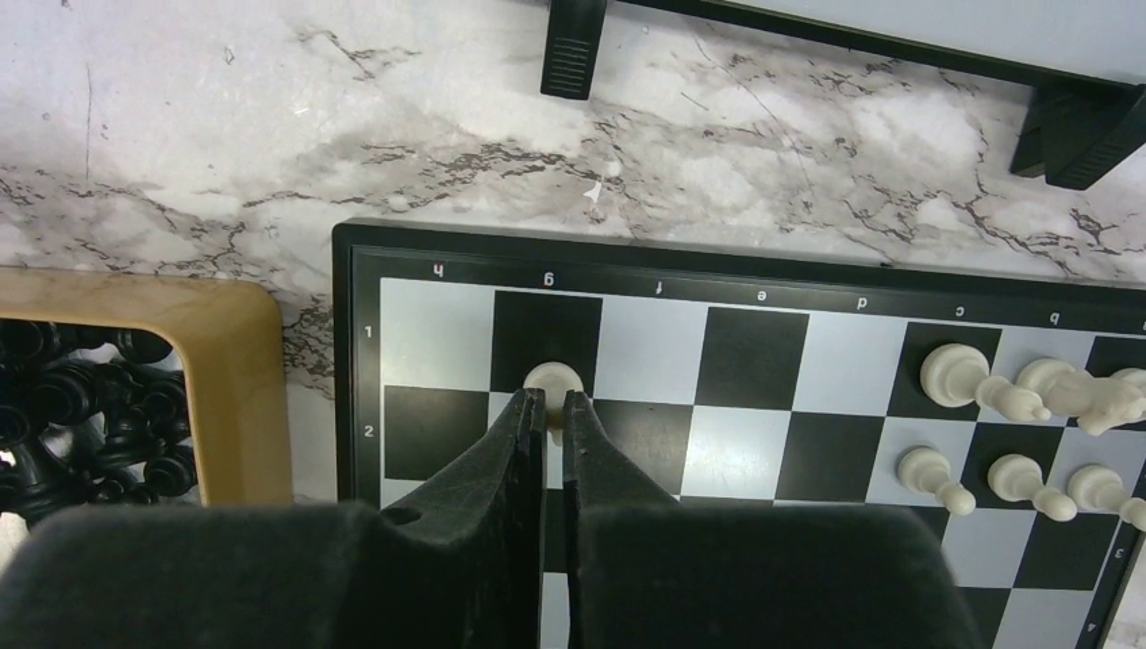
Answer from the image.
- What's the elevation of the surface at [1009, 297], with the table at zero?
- 0.017 meters
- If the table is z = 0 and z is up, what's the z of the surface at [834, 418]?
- 0.017 meters
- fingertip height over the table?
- 0.046 meters
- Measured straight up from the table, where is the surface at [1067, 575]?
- 0.016 meters
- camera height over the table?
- 0.185 meters
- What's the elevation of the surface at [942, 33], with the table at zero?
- 0.030 meters
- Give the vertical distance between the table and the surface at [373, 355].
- 0.016 meters
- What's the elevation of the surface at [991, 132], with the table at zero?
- 0.000 meters
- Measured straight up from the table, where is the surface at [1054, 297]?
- 0.016 meters
